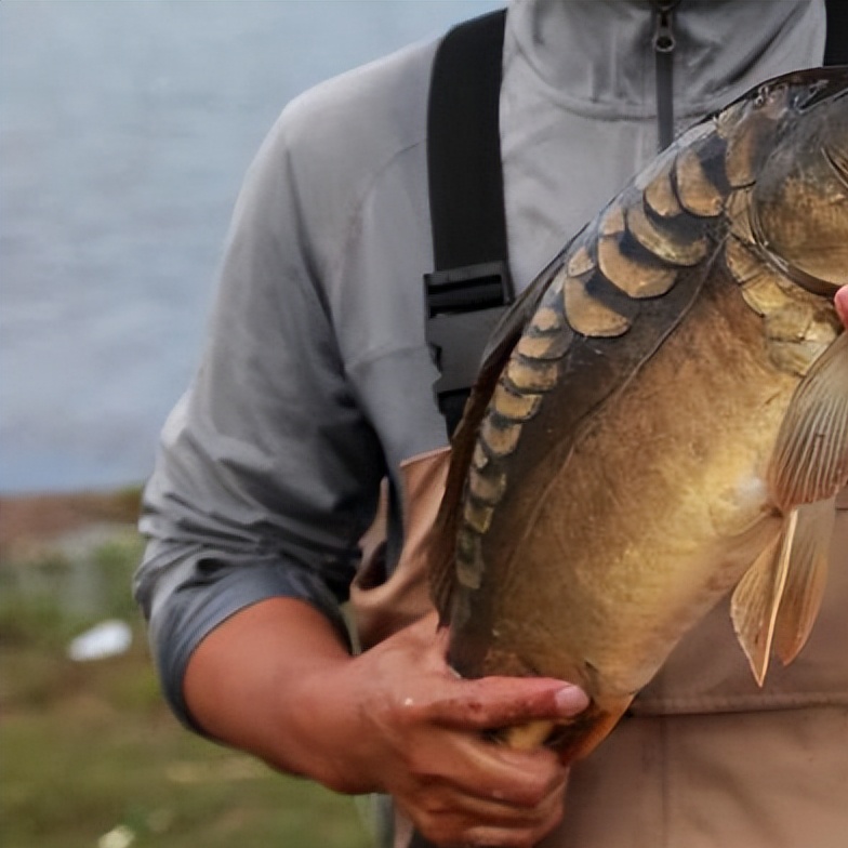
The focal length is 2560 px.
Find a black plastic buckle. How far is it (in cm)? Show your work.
Pixel: (463, 325)
Edges: (449, 422), (477, 263)
Apparent size = sqrt((477 - 449)^2 + (422 - 263)^2) = 161 px
Physical size: about 9.3 cm
Distance from the camera = focal length * physical size / apparent size = 2560 * 9.3 / 161 = 147.9 cm
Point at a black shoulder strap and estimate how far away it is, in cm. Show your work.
Pixel: (465, 204)
Edges: (454, 429), (474, 18)
Apparent size = sqrt((474 - 454)^2 + (429 - 18)^2) = 411 px
Physical size: about 24.0 cm
Distance from the camera = focal length * physical size / apparent size = 2560 * 24.0 / 411 = 149.5 cm
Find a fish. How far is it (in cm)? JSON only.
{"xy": [710, 386], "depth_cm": 126.2}
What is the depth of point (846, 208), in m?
1.223
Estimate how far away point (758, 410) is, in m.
1.254
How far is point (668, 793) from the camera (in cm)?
144.5
